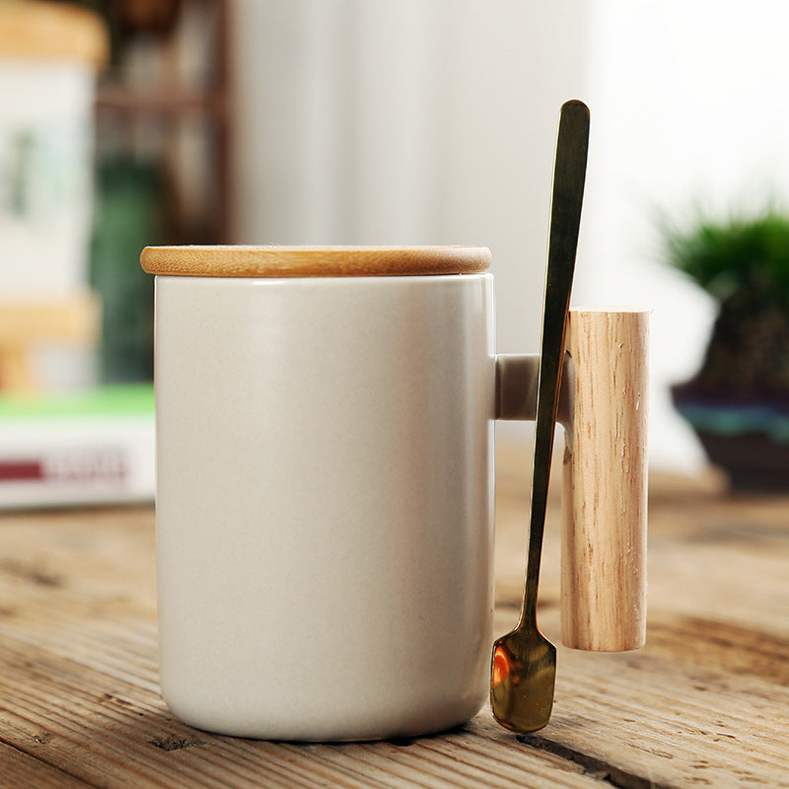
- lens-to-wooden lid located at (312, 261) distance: 17.3 inches
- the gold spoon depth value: 18.0 inches
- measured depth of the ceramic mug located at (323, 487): 17.5 inches
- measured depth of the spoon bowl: 18.1 inches
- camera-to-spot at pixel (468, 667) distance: 18.4 inches
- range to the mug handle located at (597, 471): 18.0 inches
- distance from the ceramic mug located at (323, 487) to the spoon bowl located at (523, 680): 2.8 inches
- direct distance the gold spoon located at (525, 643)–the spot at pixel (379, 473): 2.2 inches
